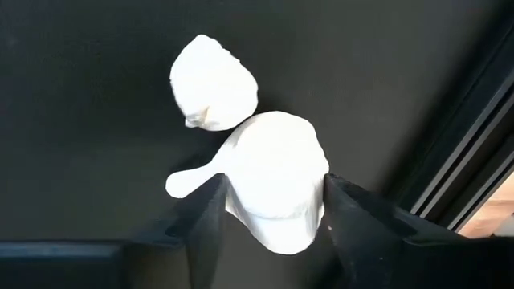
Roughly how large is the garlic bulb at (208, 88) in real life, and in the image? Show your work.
Actual size ≈ 3.3 cm
Edges: (179, 55), (238, 122)
Size in pixels = √((238 - 179)² + (122 - 55)²) = 89 px
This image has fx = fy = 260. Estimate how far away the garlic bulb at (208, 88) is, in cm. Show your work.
Distance = focal length × actual size / size in pixels = 260 × 3.3 / 89 = 9.6 cm
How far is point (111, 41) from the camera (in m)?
0.093
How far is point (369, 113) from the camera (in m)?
0.140
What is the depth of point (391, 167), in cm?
16.9
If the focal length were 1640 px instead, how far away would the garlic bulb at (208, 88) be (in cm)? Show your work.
Distance = focal length × actual size / size in pixels = 1640 × 3.3 / 89 = 60.8 cm
